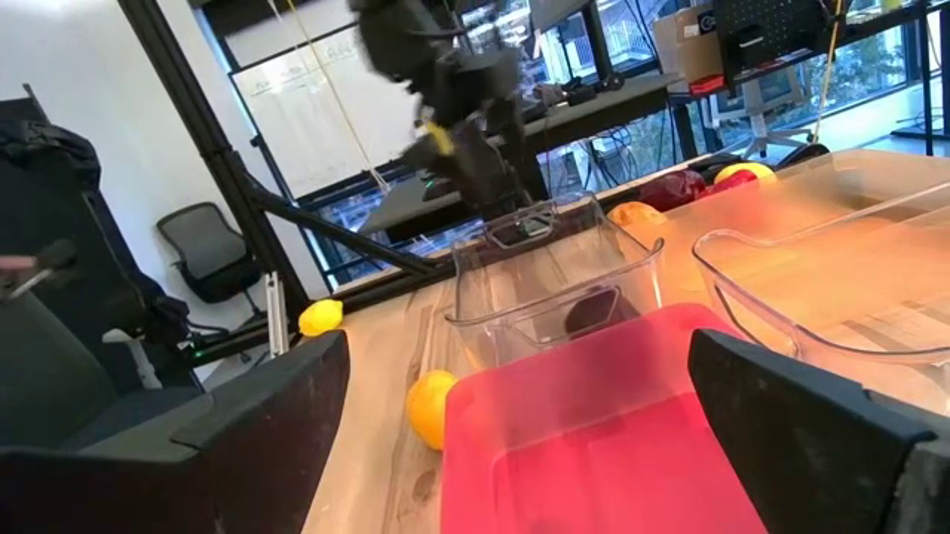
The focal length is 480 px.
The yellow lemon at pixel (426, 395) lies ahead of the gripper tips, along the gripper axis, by 22.4 centimetres.
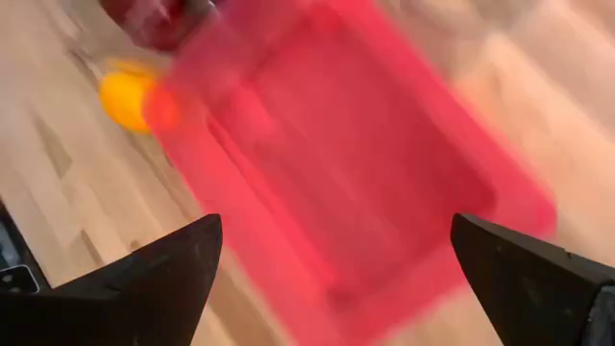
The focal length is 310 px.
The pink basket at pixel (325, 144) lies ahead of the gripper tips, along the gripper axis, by 17.2 centimetres.
